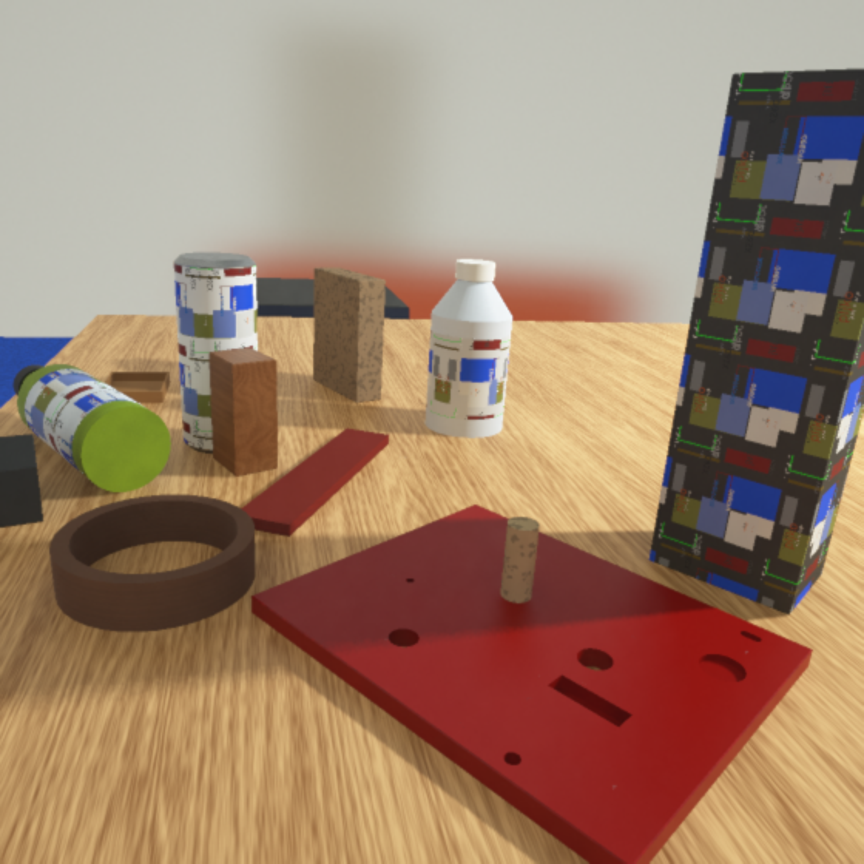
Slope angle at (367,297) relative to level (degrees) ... 90
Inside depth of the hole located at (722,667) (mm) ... 3
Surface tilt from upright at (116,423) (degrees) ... 0
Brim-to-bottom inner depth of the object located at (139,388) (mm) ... 8
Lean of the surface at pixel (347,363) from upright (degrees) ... 0
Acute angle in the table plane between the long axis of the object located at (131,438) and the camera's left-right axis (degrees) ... 47
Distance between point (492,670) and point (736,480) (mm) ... 162
